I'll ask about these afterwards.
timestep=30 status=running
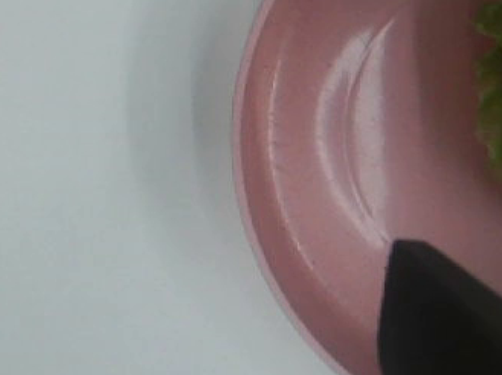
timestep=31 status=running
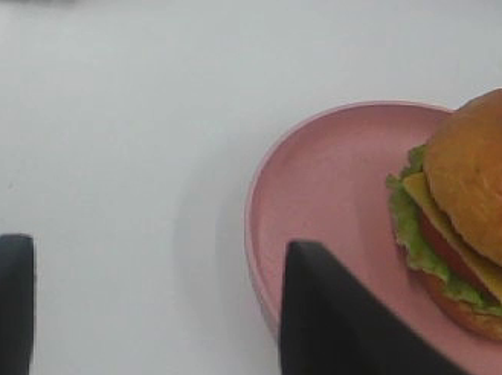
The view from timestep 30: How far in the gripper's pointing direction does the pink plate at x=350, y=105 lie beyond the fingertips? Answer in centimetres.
Approx. 14.1 cm.

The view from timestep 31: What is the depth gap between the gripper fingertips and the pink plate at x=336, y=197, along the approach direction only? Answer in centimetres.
Approx. 26.8 cm.

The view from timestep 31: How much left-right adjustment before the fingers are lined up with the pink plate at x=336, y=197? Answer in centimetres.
Right: 9.8 cm.

